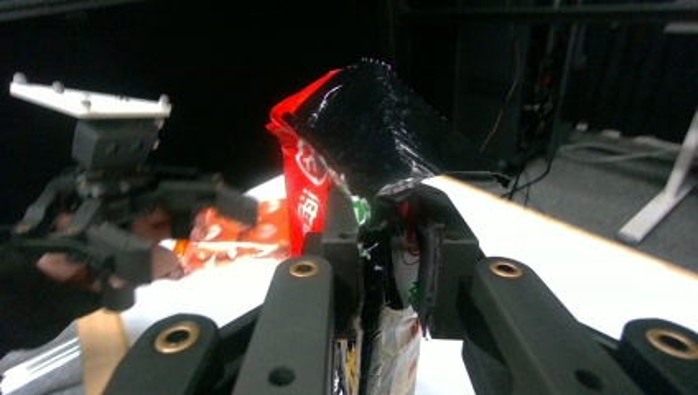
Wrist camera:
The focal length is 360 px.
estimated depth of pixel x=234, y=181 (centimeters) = 128
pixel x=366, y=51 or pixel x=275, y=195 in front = pixel x=275, y=195
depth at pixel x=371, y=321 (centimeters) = 9
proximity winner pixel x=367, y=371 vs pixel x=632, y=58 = pixel x=367, y=371
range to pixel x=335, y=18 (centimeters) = 135
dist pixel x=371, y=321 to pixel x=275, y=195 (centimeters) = 57
